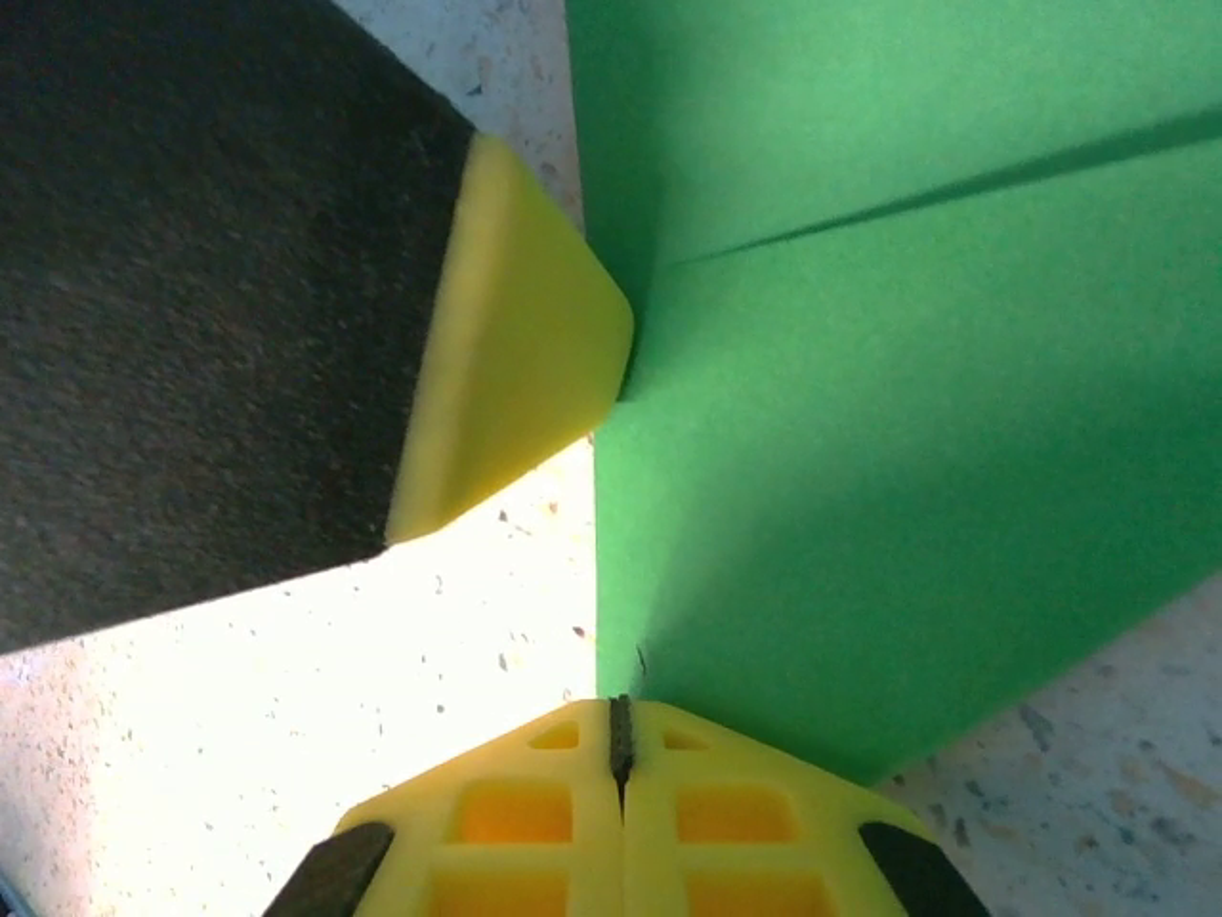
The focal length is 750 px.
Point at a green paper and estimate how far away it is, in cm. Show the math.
Pixel: (909, 449)
Edges: (909, 214), (909, 759)
Size in the image = 759 − 214 = 545 px
Real size ≈ 5.5 cm
Depth = focal length × real size / size in the image = 750 × 5.5 / 545 = 7.6 cm
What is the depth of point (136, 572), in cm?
5.4
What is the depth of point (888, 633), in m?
0.077
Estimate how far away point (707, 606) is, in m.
0.089
